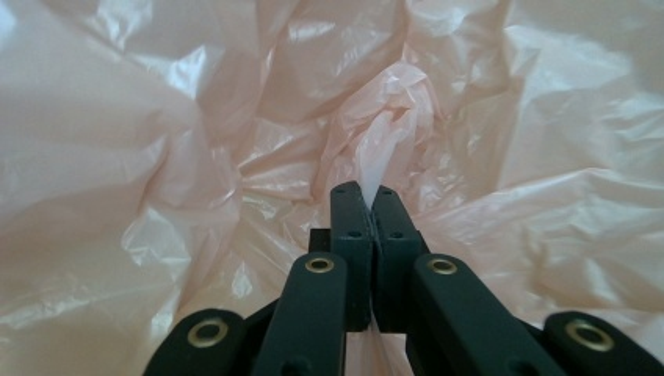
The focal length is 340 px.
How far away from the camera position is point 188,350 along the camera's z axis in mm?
55

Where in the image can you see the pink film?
(384, 148)

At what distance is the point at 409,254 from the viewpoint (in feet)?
0.27

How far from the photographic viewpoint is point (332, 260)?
0.08 metres

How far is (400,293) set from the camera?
0.09 meters

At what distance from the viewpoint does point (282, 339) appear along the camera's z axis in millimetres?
55

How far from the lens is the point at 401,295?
0.09 metres

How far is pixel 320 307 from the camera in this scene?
63 mm

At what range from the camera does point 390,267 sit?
8.3 centimetres
